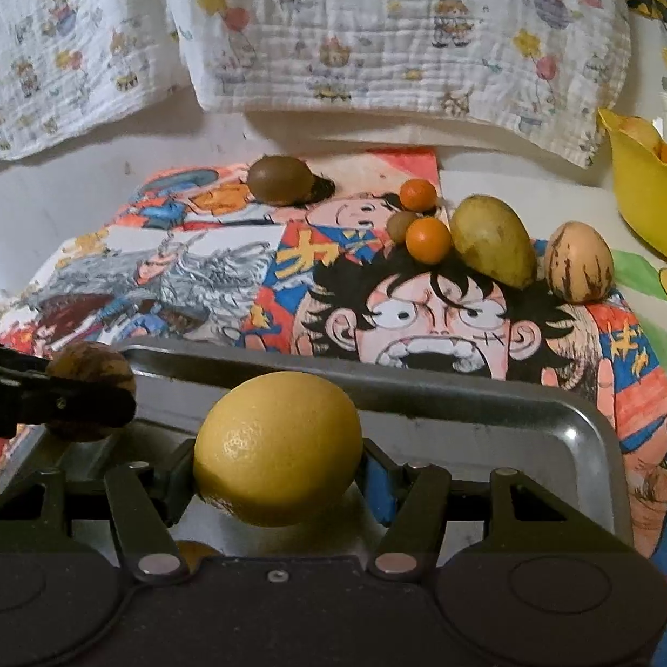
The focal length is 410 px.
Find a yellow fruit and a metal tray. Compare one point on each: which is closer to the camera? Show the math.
Yellow fruit: at (278, 446), depth ~ 11.3 cm
Metal tray: at (464, 425), depth ~ 18.0 cm
Compare the depths: 11.3 < 18.0
Answer: yellow fruit
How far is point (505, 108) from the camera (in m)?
0.299
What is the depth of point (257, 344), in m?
0.248
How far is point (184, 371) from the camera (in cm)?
23.5
